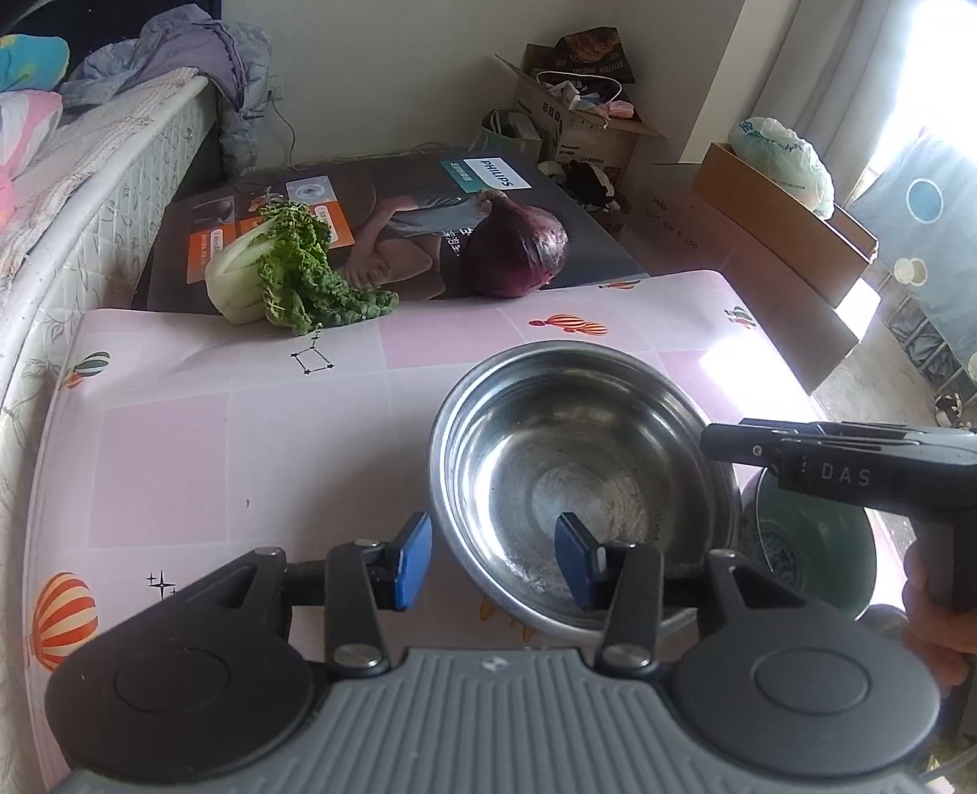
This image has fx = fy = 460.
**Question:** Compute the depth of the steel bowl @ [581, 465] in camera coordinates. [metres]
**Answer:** 0.265

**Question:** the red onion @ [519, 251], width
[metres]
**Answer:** 0.088

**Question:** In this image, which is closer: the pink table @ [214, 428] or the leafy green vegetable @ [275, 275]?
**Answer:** pink table

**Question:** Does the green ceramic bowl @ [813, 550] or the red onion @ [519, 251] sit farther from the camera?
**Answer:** red onion

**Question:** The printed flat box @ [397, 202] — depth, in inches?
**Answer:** 19.7

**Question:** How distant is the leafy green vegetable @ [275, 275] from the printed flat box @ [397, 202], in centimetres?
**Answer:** 24.7

